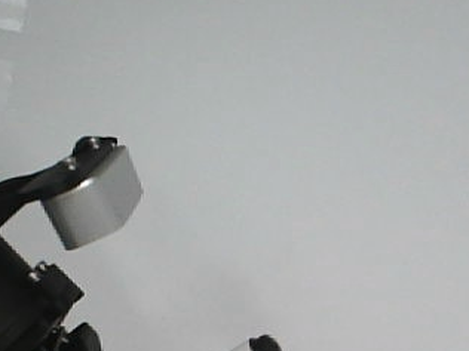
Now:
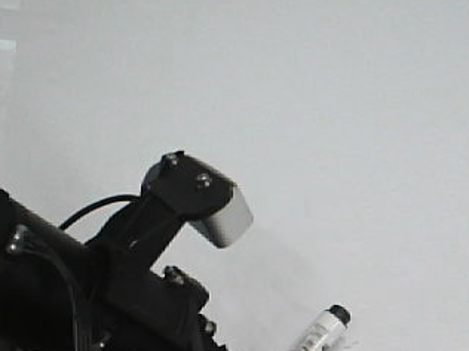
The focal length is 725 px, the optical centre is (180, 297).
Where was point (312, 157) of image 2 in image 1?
[296, 204]
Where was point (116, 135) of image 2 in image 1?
hidden
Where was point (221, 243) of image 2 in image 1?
moved
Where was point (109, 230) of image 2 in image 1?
moved
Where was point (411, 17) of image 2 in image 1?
[399, 75]
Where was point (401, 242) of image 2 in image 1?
[376, 294]
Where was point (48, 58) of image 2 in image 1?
[45, 84]
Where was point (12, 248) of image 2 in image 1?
moved
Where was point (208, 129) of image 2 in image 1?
[197, 168]
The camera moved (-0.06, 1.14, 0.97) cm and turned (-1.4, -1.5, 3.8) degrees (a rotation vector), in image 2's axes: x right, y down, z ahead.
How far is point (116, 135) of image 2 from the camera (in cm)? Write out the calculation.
Match in image 1: hidden, so can't triangulate
Depth by eye ≈ 58.7 cm
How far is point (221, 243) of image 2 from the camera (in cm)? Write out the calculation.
Match in image 1: it moved, so can't triangulate
Depth by eye ≈ 33.2 cm
